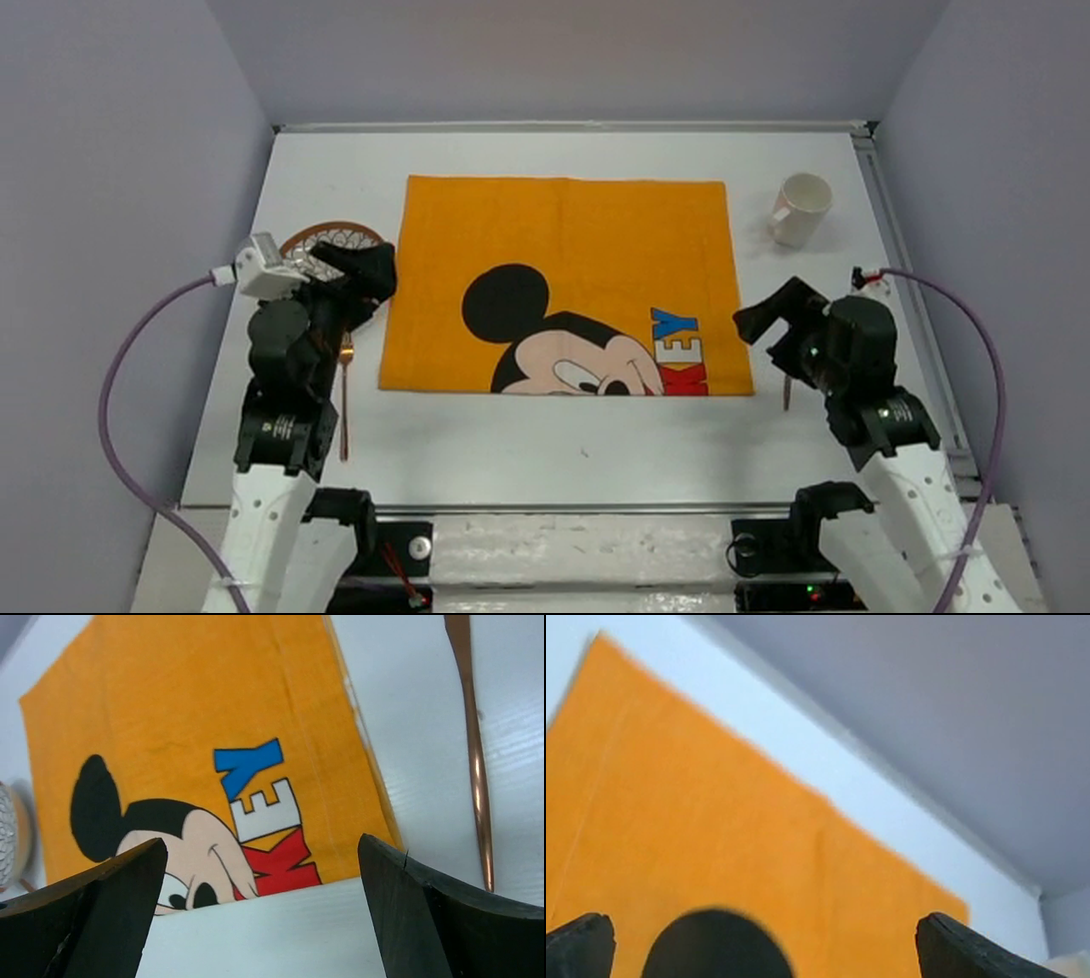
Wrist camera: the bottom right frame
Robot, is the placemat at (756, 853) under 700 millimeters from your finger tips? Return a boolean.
True
